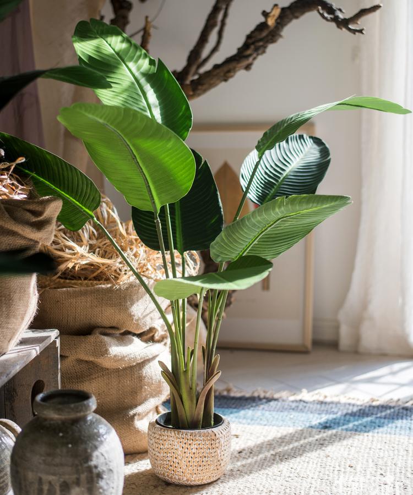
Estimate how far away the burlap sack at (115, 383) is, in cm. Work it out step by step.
Edge pixels: (126, 333), (126, 454)
Physical size ≈ 30.7 cm
Apparent size = 454 - 333 = 121 px
Focal length ≈ 600 px
Depth = focal length * physical size / apparent size = 600 * 30.7 / 121 = 152.2 cm
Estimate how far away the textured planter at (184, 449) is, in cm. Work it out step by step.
Edge pixels: (148, 448), (231, 448)
Physical size ≈ 18.8 cm
Apparent size = 231 - 148 = 83 px
Depth = focal length * physical size / apparent size = 600 * 18.8 / 83 = 135.9 cm
